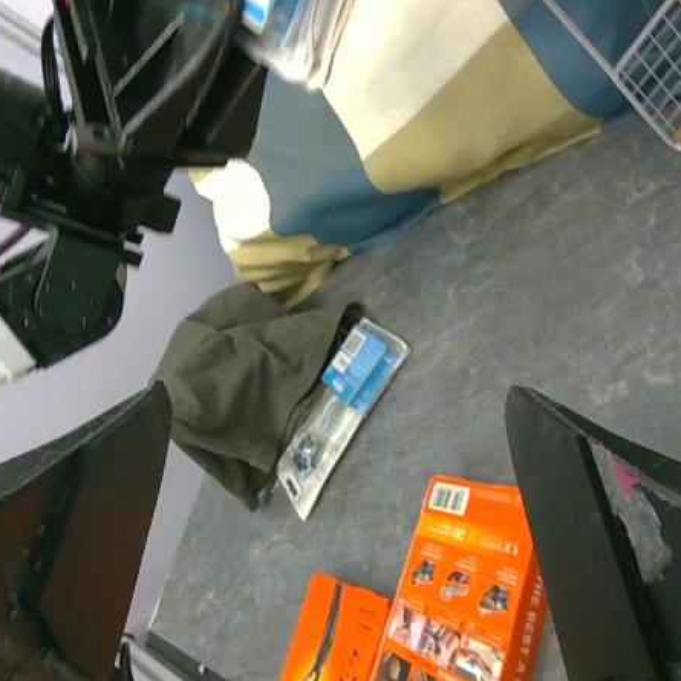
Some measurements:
To center on the box @ <467, 611>, the arm must translate right.
